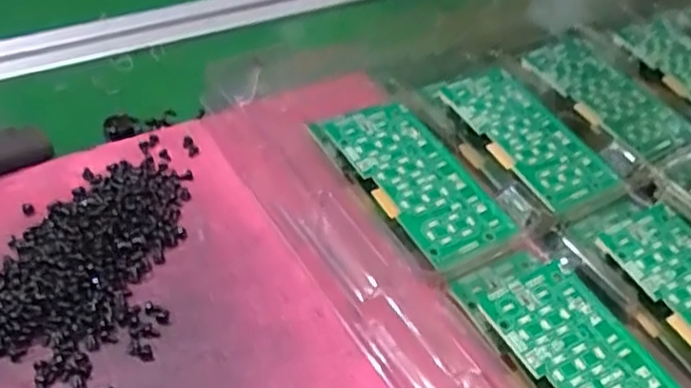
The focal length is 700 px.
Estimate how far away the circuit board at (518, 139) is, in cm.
35.7
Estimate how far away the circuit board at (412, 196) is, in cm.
33.0
